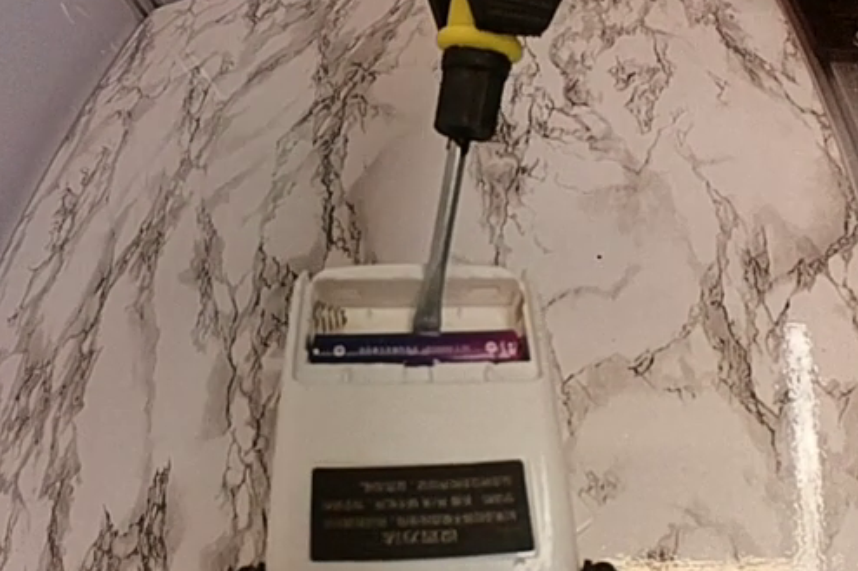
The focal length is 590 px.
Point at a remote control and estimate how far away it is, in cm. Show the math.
Position in the image: (414, 438)
Opposite edges: (273, 480), (567, 480)
Apparent span = 567 − 273 = 294 px
True span ≈ 5.2 cm
Distance from the camera = focal length × true span / apparent span = 590 × 5.2 / 294 = 10.4 cm
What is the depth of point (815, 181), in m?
0.272
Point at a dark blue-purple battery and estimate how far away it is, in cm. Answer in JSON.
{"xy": [419, 351], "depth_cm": 11.6}
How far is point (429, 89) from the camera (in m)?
0.399
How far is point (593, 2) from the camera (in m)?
0.400
